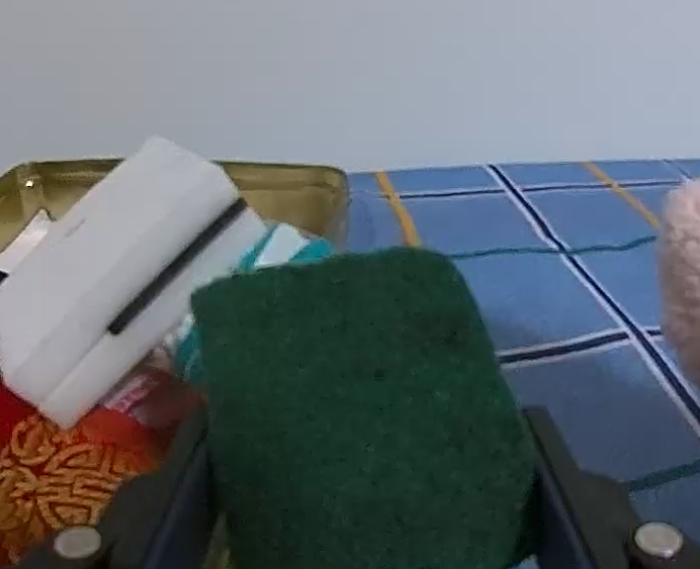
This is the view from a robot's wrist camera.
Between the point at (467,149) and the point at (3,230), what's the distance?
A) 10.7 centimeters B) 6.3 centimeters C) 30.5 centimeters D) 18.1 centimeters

C)

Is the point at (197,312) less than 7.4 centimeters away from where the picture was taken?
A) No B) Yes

A)

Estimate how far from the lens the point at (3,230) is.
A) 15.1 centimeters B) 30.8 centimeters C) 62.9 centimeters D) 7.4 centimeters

B)

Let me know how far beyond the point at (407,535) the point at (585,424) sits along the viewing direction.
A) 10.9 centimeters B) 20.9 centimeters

A)

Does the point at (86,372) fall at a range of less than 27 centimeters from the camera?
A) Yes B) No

A)

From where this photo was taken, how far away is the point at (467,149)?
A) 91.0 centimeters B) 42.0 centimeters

B)

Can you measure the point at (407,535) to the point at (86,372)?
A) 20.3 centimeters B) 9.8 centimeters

B)

